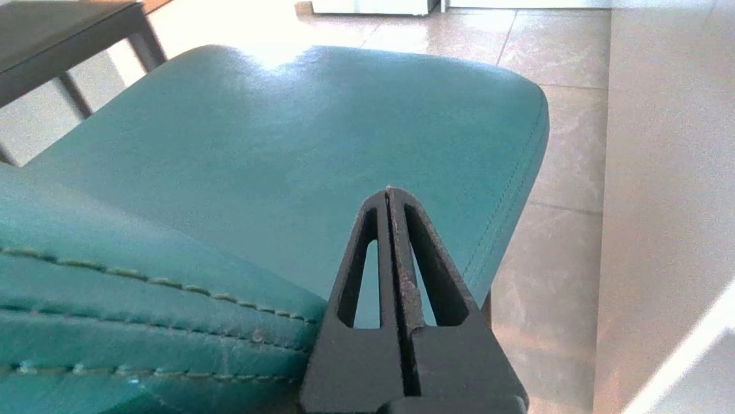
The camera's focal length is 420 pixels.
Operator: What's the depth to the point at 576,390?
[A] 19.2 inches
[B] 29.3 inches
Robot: [B] 29.3 inches
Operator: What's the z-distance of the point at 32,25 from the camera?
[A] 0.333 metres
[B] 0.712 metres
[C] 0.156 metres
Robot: [B] 0.712 metres
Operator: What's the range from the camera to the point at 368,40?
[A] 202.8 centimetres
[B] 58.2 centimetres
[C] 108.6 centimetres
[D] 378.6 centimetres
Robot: [A] 202.8 centimetres
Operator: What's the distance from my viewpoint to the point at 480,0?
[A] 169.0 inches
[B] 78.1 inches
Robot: [B] 78.1 inches
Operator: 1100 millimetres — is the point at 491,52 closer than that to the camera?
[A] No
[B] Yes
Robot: [A] No
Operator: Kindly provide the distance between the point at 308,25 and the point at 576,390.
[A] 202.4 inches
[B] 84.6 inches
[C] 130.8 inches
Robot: [B] 84.6 inches
